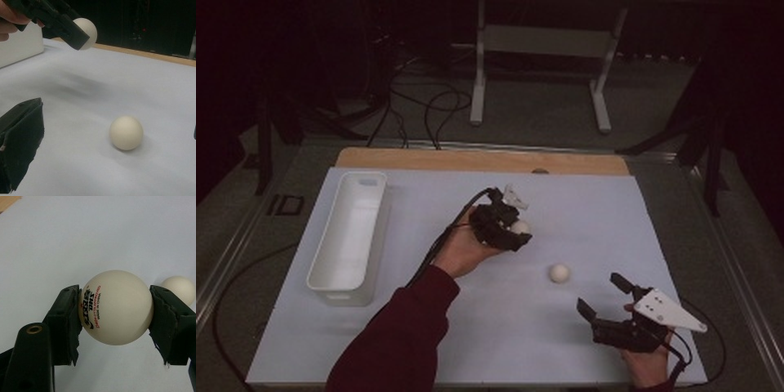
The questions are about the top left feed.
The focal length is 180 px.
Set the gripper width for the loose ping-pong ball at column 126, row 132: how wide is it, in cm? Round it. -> 4 cm
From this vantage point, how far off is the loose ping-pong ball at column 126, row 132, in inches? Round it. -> 8 in
